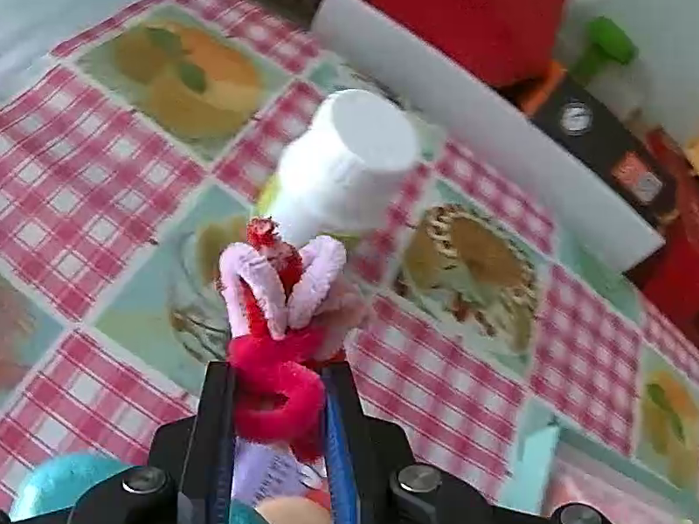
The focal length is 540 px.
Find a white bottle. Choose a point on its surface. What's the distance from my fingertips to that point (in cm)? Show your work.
Where the fingertips would meet: at (270, 381), depth: about 13.1 cm
White bottle: at (335, 182), depth: about 23.2 cm
Forward = object depth - fingertip depth = 23.2 - 13.1 = 10.1 cm
Right of the fingertips: about 2.8 cm
Down from the fingertips: about -6.0 cm
Total distance = sqrt(forward^2 + right^2 + down^2) = sqrt(10.1^2 + 2.8^2 + (-6.0)^2) = 12.1 cm
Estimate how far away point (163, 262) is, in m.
0.271
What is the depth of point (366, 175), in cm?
22.1
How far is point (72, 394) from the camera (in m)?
0.220
